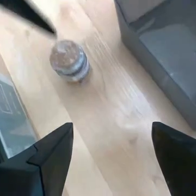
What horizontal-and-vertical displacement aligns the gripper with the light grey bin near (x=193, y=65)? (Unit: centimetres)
11.2 to the right and 1.7 up
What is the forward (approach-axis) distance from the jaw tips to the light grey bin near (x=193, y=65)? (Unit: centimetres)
12.4
